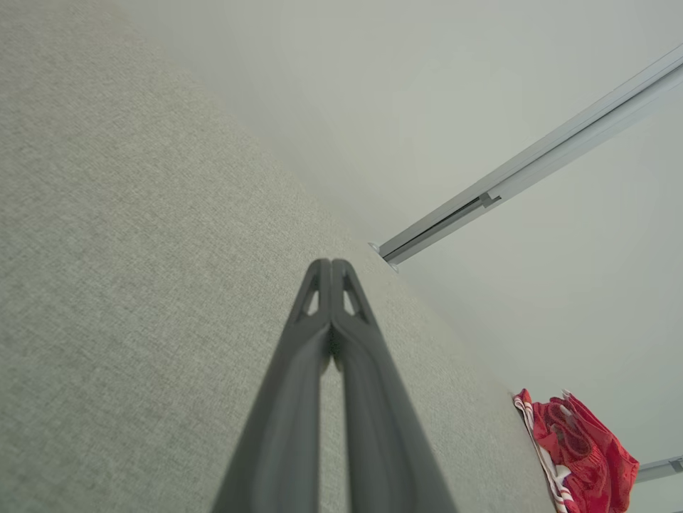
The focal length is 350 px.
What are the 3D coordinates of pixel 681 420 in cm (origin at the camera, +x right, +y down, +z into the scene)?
(92.9, 44.7, 91.9)

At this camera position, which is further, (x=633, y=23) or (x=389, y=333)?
(x=633, y=23)

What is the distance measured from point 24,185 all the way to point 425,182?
0.622 meters

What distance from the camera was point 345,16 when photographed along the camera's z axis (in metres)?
0.552

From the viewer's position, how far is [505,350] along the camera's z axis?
35.40 inches

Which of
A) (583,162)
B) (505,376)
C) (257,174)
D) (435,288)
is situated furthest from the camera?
(505,376)

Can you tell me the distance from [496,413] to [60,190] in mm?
508

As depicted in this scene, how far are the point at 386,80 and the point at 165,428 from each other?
1.974 ft

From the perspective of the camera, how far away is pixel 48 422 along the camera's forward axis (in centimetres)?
13.5

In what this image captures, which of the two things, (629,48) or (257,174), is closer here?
(257,174)

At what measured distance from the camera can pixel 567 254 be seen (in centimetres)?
72.2

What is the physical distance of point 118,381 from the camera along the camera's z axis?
16.0 centimetres

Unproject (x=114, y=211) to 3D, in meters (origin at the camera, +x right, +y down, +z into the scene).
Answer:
(-0.133, -0.027, 0.201)

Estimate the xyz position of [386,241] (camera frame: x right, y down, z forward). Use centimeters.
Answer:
(10.0, -3.2, 77.7)

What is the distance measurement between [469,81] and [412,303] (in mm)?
396

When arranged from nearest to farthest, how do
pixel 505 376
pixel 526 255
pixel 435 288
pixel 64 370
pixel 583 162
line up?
pixel 64 370 → pixel 583 162 → pixel 526 255 → pixel 435 288 → pixel 505 376

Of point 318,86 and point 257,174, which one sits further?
point 318,86

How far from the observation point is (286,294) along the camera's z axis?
269 millimetres

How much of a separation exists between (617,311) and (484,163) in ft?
1.591

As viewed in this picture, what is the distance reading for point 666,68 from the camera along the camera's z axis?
0.520 meters

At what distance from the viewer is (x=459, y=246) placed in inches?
29.75

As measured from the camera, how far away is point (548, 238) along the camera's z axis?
710 mm

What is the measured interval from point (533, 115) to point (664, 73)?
199 millimetres
